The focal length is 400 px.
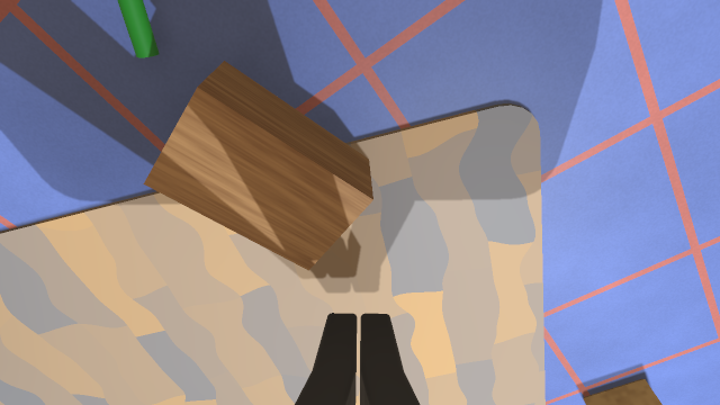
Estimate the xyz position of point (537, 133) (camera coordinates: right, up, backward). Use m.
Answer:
(0.048, 0.019, -0.110)

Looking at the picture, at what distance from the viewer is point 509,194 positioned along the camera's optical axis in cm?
12.1

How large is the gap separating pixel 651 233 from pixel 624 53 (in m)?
0.064

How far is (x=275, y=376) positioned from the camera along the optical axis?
6.52 inches

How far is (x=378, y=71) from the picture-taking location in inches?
4.00

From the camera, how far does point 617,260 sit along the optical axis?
5.47 inches

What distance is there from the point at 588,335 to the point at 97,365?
194 mm

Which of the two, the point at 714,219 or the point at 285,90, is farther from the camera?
the point at 714,219

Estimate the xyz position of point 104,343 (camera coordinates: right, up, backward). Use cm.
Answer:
(-9.6, -5.3, -15.1)

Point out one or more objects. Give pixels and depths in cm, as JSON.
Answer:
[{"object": "block", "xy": [262, 169], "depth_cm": 9.0}]

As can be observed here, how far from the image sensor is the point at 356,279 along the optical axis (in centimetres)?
13.8

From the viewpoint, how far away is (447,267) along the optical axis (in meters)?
0.136

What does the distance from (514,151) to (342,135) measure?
0.048m

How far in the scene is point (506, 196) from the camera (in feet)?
0.398

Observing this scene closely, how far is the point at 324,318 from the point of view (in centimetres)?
14.8

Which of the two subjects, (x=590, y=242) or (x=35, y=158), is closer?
(x=35, y=158)

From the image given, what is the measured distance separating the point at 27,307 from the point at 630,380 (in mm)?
241
